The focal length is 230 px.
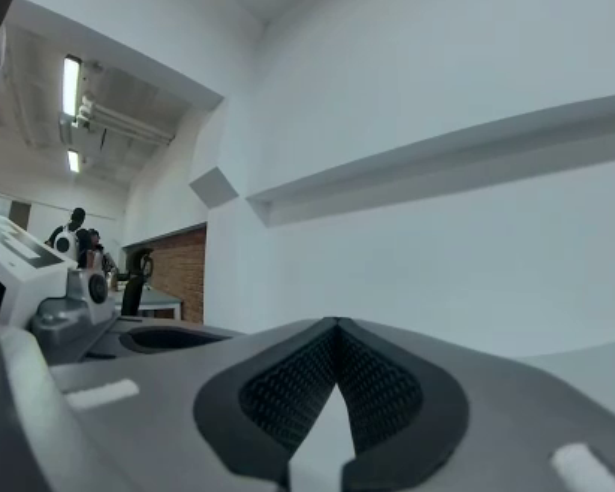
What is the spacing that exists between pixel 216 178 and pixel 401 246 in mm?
1017

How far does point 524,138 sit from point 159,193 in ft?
10.942

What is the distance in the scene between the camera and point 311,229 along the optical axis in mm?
1073

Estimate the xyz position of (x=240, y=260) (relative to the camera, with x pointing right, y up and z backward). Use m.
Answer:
(-0.351, -0.081, -1.191)

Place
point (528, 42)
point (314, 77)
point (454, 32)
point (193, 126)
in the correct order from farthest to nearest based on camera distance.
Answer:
point (193, 126), point (314, 77), point (454, 32), point (528, 42)

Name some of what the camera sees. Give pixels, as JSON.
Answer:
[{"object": "pale flat slab", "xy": [316, 474]}]

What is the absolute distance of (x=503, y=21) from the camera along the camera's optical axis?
365 mm

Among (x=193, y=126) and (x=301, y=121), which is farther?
(x=193, y=126)

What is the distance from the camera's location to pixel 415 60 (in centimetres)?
60.9

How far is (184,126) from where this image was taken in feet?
7.722

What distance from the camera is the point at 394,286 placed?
799mm

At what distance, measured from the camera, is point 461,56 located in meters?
0.493

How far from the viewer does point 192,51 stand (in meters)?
1.041

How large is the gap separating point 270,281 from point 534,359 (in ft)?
3.865

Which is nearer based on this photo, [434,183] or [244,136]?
[434,183]

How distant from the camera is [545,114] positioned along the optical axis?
35.9 cm

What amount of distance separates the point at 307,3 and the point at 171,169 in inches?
86.09

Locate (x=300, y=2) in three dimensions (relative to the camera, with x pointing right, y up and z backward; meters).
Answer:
(-0.152, 1.851, -1.161)
